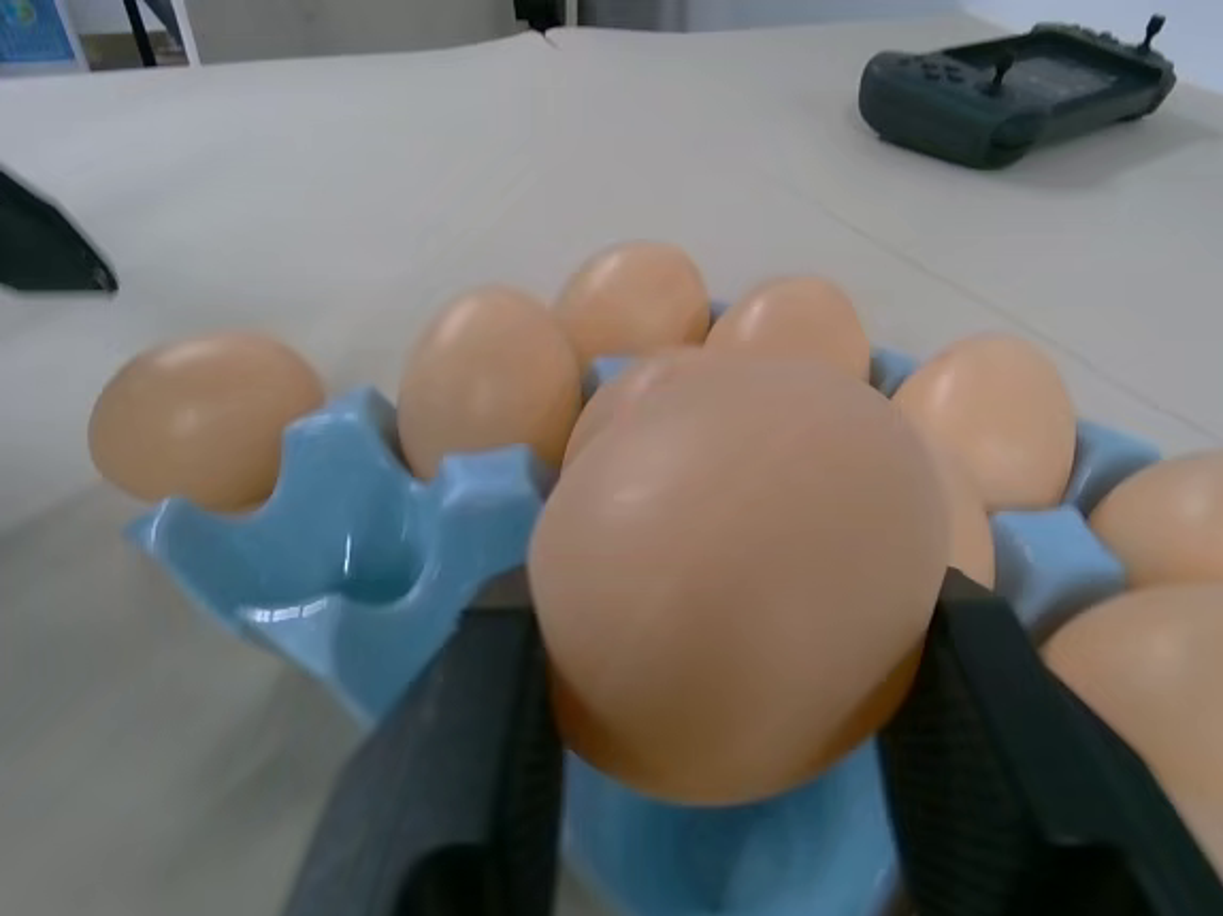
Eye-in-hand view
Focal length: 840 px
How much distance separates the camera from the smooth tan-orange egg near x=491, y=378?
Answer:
18.1 cm
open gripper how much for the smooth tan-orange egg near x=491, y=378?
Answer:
4.0 cm
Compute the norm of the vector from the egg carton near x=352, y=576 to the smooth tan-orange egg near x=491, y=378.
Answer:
5.1 cm
